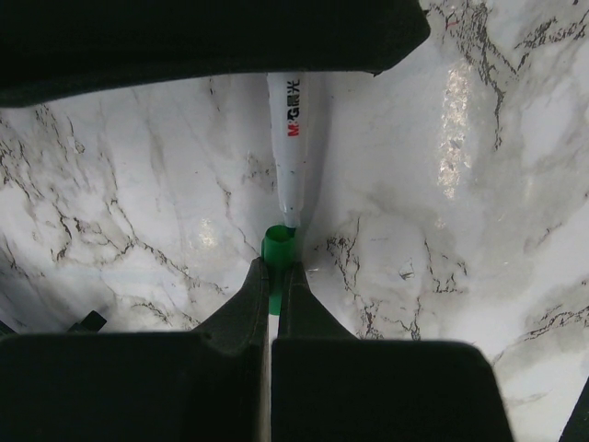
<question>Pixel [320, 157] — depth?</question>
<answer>130 millimeters</answer>
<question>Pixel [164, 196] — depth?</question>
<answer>145 millimeters</answer>
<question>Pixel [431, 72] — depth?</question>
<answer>112 millimeters</answer>
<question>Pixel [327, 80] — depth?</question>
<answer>117 millimeters</answer>
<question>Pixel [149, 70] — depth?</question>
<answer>63 millimeters</answer>
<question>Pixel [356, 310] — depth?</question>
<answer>161 millimeters</answer>
